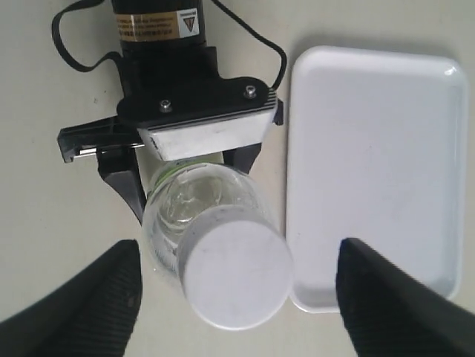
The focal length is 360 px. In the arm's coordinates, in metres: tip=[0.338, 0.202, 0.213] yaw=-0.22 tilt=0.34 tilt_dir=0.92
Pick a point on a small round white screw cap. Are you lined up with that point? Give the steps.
Small round white screw cap: pixel (236, 277)
Going straight down, the gripper lands at: (241, 266)
Offset right in the image ~ -0.002 m
Offset up in the image ~ -0.005 m
Image right, in the arm's axes = (cos(yaw), sin(yaw)) = (cos(-0.22), sin(-0.22)) = (0.976, -0.218)
Image up, in the arm's axes = (-sin(yaw), cos(yaw)) = (0.218, 0.976)
Move = offset right * image right + offset up * image up = -0.002 * (0.976, -0.218) + (-0.005) * (0.218, 0.976) = (-0.003, -0.004) m
New position = tip + move = (0.338, 0.202) + (-0.003, -0.004) = (0.335, 0.198) m
Distance to move = sqrt((-0.003)**2 + (-0.004)**2) = 0.005 m
Lined up (within 0.02 m)? 0.005 < 0.02, so yes
